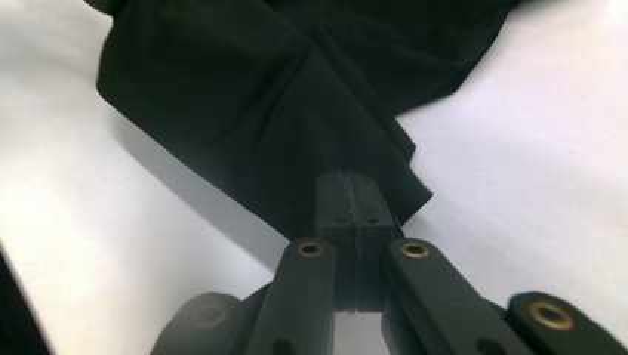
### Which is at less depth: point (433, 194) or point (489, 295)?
point (489, 295)

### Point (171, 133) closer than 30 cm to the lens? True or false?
true

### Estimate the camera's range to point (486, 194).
about 14.9 cm

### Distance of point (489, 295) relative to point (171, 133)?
about 15.3 cm

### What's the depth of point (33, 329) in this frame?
about 13.3 cm

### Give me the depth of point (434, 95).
about 17.9 cm

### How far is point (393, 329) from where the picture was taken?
about 6.9 cm

